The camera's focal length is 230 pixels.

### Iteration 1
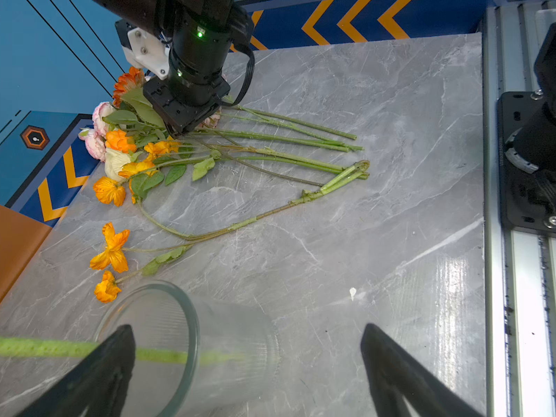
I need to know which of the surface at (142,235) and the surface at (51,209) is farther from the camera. surface at (51,209)

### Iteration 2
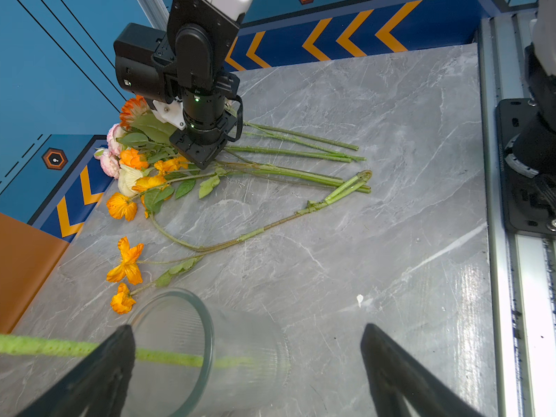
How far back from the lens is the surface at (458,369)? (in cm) 26.1
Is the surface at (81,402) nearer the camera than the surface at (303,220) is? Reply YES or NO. YES
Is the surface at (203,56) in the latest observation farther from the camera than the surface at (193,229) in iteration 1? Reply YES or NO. NO
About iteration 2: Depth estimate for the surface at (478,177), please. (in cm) 34.7
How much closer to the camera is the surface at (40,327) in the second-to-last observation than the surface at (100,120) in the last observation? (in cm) 18.0
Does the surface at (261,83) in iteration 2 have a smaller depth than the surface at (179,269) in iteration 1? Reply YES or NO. NO
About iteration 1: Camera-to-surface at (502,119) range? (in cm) 35.8
